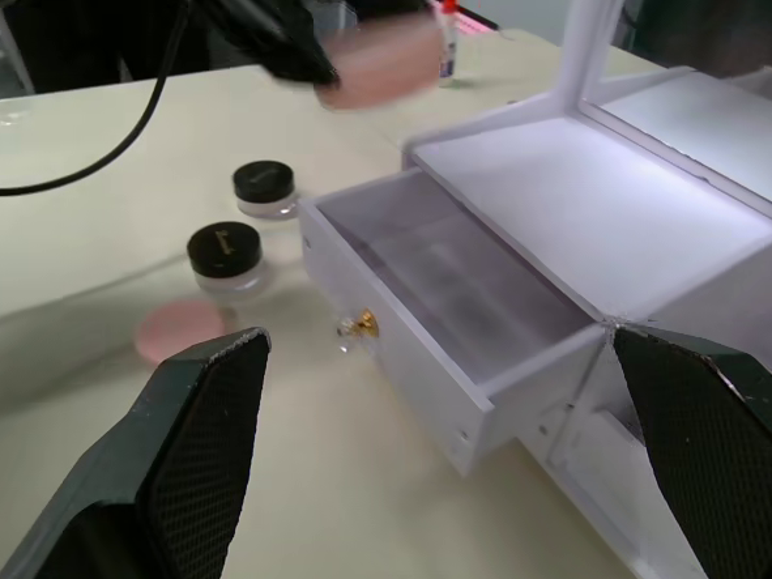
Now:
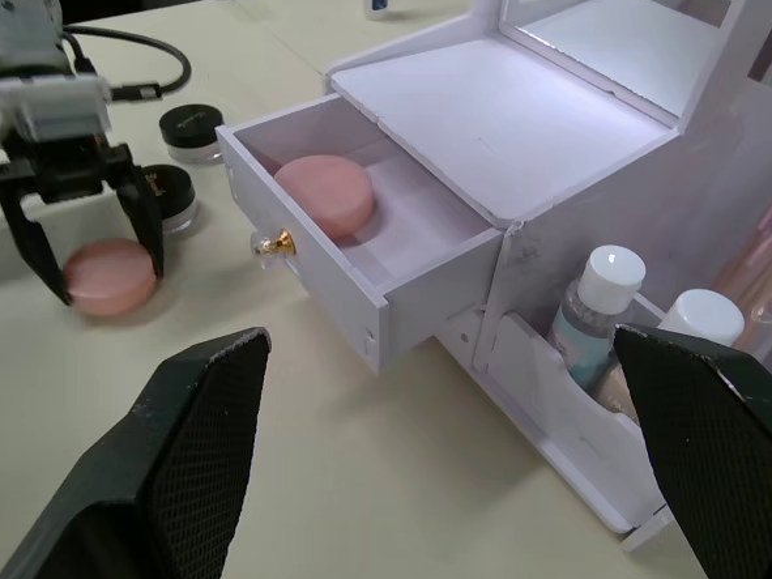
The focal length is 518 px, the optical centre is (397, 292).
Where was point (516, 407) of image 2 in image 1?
[598, 509]
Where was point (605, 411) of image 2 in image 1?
hidden
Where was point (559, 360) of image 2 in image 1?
hidden
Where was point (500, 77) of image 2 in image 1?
[587, 159]
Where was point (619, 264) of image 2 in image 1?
hidden
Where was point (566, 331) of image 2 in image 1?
hidden
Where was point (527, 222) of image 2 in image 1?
[634, 320]
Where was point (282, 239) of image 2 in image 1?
[365, 321]
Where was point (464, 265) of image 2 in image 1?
[565, 364]
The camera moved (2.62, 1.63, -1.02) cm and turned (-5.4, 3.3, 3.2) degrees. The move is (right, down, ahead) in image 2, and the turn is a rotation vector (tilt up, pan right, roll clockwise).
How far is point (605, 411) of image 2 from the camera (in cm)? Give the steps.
Same point in image 1: hidden, so can't triangulate
Depth ~ 22.5 cm
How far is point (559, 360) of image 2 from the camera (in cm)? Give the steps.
Same point in image 1: hidden, so can't triangulate
Depth ~ 23.9 cm
